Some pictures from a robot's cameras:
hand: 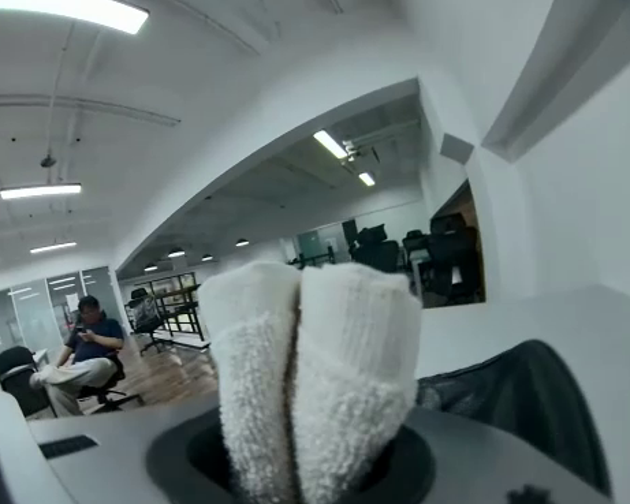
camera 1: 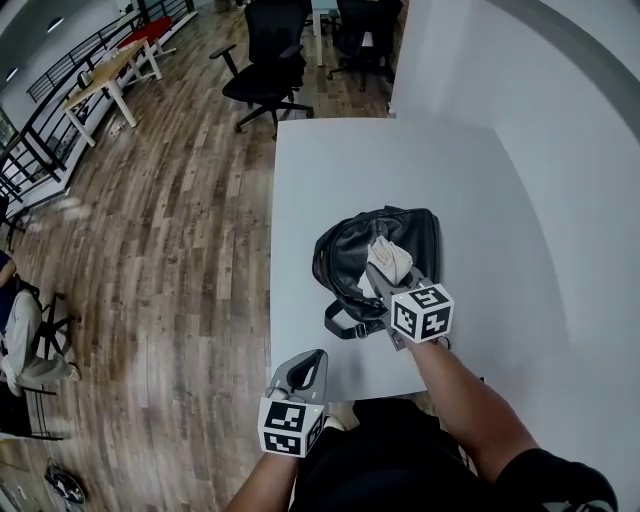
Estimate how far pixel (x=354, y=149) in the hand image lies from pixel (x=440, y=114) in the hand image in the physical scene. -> ~2.7 m
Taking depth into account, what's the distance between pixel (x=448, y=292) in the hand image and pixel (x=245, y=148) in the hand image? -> ~2.5 m
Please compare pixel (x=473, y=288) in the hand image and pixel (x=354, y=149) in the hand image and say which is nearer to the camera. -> pixel (x=473, y=288) in the hand image
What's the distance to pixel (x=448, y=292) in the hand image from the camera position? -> ~1.8 m
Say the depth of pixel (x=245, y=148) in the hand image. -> ~1.9 m
